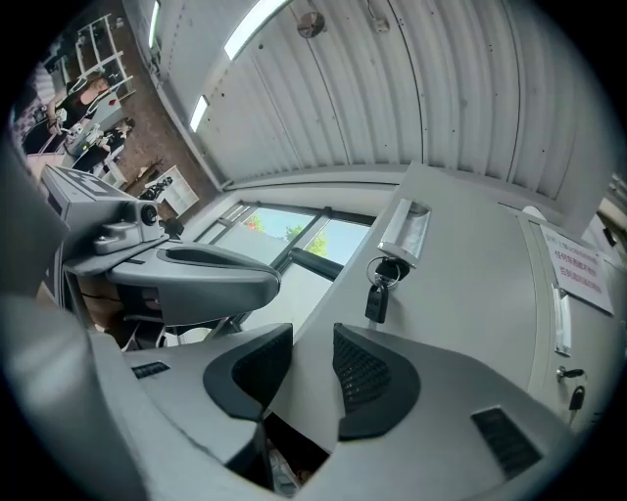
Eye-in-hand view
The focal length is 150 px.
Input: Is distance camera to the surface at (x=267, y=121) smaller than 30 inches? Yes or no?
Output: No.
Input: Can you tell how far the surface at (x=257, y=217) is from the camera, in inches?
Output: 93.7 inches.
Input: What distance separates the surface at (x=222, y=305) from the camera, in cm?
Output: 7.5 centimeters.
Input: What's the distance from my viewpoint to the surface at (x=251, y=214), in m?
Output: 2.553 meters.
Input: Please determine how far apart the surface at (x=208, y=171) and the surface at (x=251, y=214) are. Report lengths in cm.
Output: 214.4 centimeters.
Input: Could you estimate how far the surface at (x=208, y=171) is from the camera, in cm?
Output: 306.2 centimeters.
